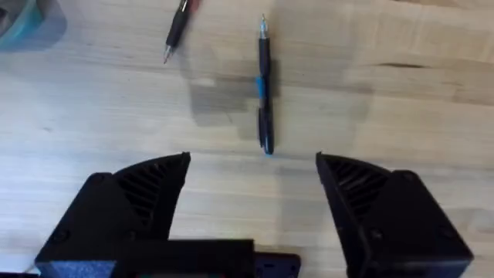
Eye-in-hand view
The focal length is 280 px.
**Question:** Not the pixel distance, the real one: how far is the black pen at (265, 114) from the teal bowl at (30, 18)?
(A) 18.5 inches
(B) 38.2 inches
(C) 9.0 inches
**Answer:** (C)

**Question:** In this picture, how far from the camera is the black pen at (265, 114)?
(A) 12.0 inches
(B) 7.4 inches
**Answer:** (A)

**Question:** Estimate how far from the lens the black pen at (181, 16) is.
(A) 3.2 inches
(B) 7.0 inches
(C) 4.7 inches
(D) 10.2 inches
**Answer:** (D)

